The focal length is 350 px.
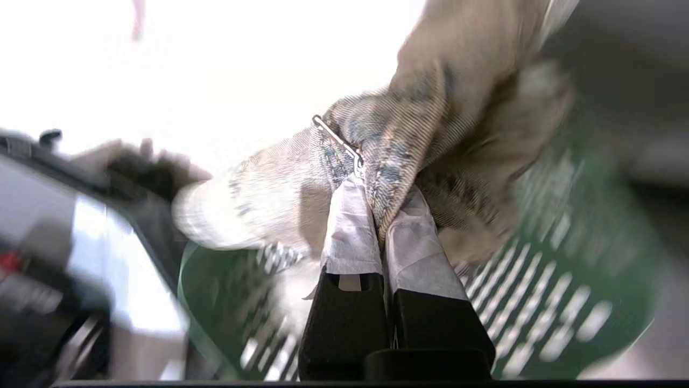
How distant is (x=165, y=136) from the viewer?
612 mm

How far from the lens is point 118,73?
59.8 cm

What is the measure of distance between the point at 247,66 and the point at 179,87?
0.13 metres

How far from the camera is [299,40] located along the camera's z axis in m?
0.57

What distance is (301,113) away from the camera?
0.59 meters

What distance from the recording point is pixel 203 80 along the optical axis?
58.9 cm

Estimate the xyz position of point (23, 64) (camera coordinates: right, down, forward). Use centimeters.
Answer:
(-56.8, -22.8, 60.8)

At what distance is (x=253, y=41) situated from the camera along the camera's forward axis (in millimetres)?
572

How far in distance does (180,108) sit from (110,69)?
140mm

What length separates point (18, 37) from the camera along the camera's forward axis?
600mm

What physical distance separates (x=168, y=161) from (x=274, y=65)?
0.844 feet

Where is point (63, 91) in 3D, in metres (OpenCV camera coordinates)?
(-0.501, -0.181, 0.611)

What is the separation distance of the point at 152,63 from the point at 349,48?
1.112 feet

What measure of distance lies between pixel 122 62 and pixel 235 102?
210 mm

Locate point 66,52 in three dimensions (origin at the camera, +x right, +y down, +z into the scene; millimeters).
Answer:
(-486, -247, 599)

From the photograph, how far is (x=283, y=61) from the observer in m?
0.57

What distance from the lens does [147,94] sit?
0.60m
